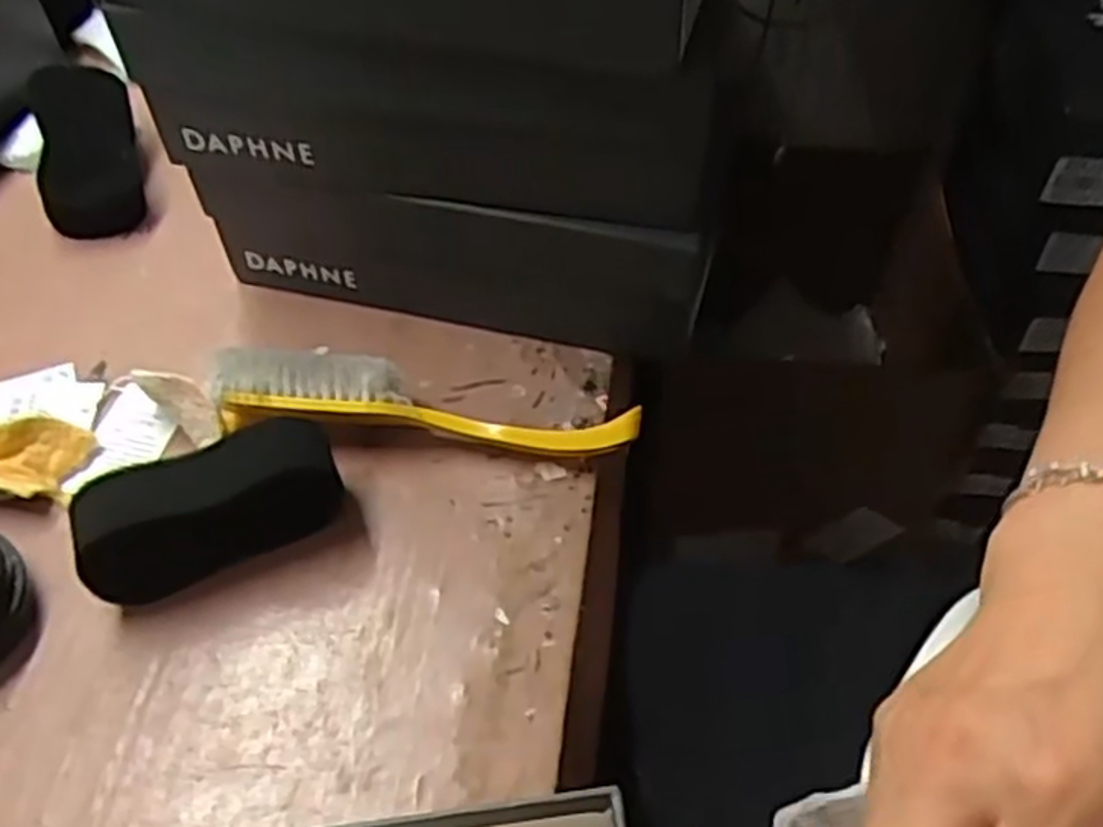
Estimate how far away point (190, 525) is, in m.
0.48
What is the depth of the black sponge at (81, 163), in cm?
67.8
